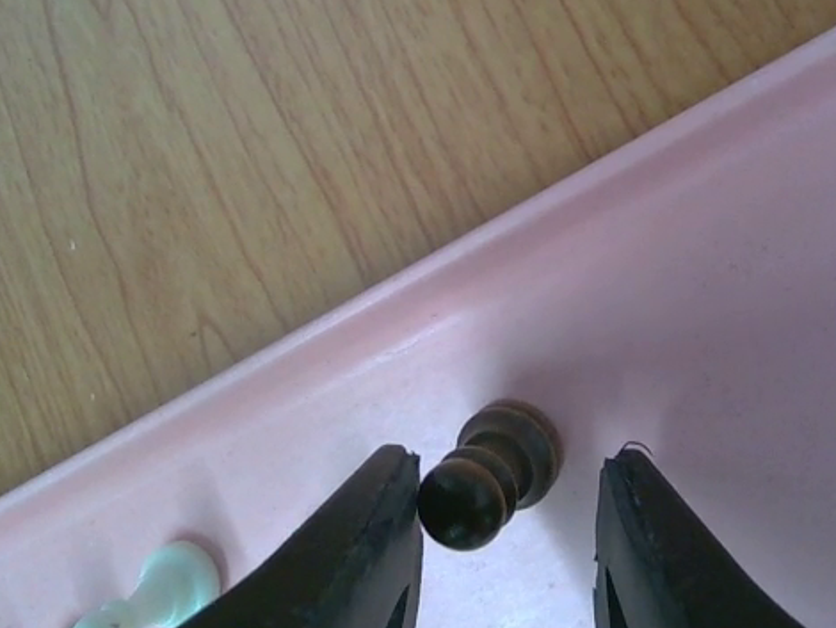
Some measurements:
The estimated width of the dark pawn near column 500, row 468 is 1.1 cm.
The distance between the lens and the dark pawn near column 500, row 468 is 9.0 cm.
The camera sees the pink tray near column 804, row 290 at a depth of 9.6 cm.
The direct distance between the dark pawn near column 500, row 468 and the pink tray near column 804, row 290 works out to 4.8 cm.
